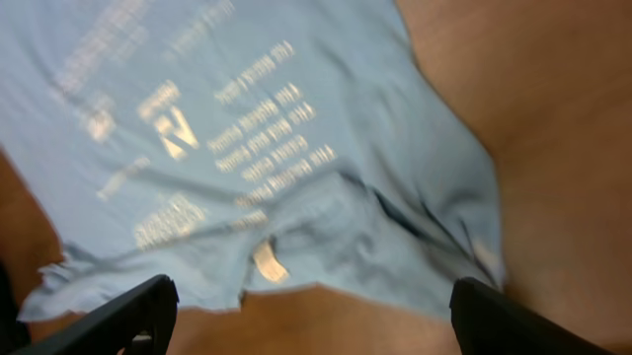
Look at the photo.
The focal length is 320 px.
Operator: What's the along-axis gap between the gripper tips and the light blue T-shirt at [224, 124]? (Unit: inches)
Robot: 8.7 in
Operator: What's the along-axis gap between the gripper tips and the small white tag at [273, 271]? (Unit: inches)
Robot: 6.4 in
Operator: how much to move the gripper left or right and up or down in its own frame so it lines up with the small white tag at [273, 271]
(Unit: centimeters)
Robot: Left 3.9 cm; down 13.4 cm
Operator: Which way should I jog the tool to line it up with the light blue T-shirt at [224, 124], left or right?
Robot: Left
